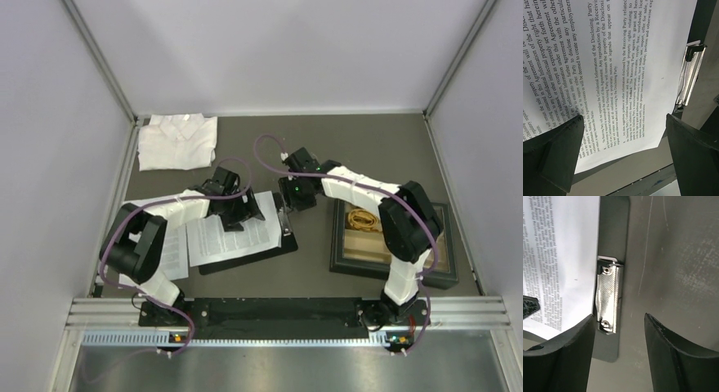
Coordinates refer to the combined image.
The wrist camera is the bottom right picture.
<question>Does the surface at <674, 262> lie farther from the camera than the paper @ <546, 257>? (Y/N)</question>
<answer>N</answer>
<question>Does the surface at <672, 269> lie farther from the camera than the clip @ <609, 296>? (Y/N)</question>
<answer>N</answer>
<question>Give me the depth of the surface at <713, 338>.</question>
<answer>approx. 181 mm</answer>
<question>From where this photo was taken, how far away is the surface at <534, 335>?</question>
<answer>approx. 261 mm</answer>
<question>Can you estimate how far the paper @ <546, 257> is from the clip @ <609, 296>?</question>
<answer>approx. 85 mm</answer>
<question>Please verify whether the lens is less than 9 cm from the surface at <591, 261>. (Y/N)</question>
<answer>N</answer>
